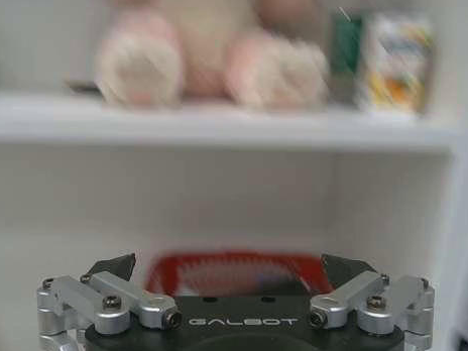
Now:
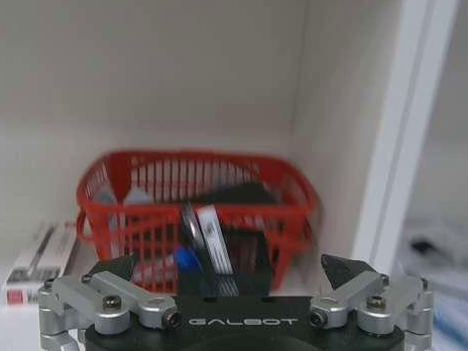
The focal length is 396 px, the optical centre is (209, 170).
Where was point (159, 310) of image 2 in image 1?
on the gripper
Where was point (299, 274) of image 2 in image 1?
out of view
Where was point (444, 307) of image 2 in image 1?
out of view
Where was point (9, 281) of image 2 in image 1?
out of view
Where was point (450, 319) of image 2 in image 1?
out of view
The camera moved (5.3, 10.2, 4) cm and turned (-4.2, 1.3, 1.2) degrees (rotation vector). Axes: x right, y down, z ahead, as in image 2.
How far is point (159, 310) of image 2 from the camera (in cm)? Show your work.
Match in image 1: it moves with the camera, so can't triangulate
Estimated depth ≈ 12.1 cm
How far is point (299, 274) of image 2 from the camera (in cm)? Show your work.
Match in image 1: out of view, so can't triangulate
Estimated depth ≈ 48.0 cm
